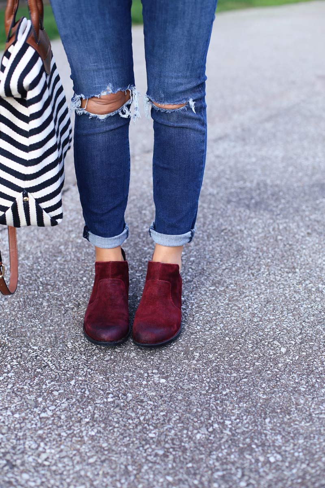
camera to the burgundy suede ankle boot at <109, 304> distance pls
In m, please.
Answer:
About 1.672 m.
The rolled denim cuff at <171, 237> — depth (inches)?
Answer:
Roughly 67.1 in.
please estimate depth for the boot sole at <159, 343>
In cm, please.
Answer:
162.0 cm.
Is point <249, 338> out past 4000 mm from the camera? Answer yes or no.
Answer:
no
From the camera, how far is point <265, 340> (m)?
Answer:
Maybe 1.665 m.
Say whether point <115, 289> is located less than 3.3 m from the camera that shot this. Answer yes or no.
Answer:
yes
